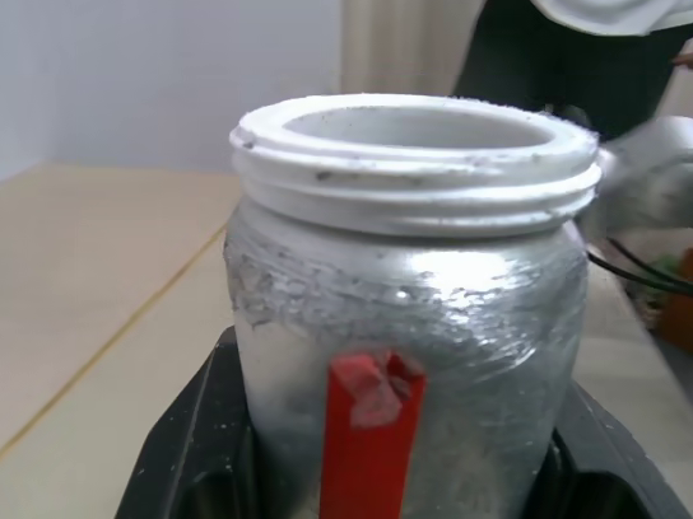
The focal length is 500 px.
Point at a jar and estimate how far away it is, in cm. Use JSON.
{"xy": [399, 223], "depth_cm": 5.2}
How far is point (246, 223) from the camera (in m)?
0.06
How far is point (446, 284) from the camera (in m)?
0.05
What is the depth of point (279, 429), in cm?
6.1
